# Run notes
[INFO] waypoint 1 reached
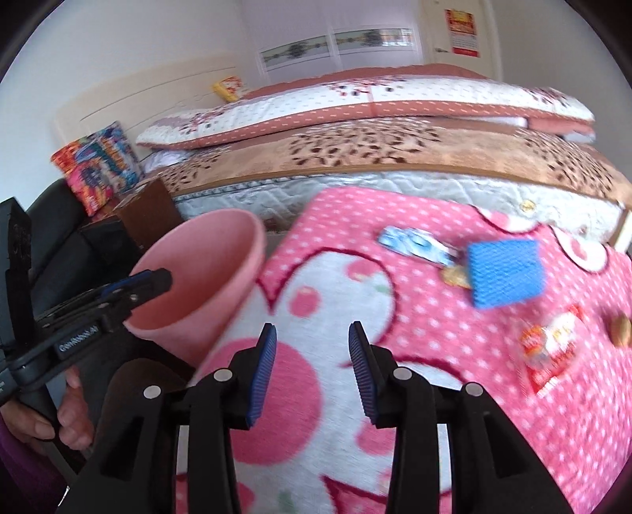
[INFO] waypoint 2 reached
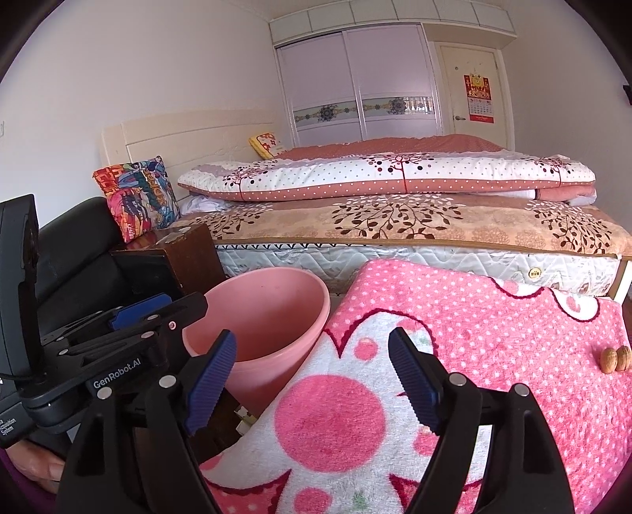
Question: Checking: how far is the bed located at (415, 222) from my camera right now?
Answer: 0.569 m

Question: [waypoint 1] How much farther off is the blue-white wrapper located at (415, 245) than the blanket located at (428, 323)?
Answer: 0.038 m

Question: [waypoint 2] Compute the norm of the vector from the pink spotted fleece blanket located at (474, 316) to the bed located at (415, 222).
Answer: 0.345 m

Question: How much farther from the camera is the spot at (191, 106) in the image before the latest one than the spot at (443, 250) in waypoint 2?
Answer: 0.660 m

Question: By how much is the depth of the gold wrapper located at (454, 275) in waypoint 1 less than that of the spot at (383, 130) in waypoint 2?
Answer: 2.124 m

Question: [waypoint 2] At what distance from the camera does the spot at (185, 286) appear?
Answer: 0.629 m

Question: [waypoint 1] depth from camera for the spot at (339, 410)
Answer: 0.156 m

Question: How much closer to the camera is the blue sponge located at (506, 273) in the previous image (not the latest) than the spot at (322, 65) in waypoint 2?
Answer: 1.912 m

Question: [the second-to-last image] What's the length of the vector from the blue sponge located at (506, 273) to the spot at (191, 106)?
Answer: 1.793 m

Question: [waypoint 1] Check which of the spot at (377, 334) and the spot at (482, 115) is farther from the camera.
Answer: The spot at (482, 115)

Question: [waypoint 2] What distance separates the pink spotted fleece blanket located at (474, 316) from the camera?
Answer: 0.279 m

